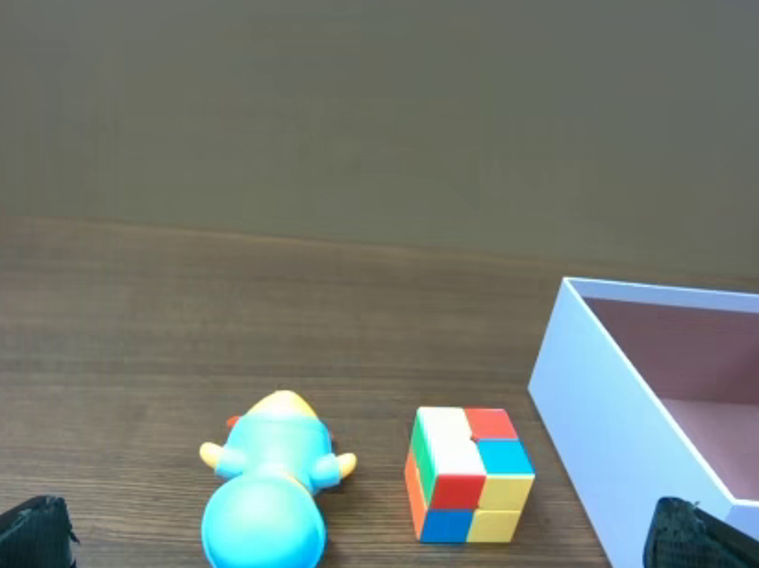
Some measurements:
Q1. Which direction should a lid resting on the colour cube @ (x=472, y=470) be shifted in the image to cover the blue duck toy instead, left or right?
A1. left

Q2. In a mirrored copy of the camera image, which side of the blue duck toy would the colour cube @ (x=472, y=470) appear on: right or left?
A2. left

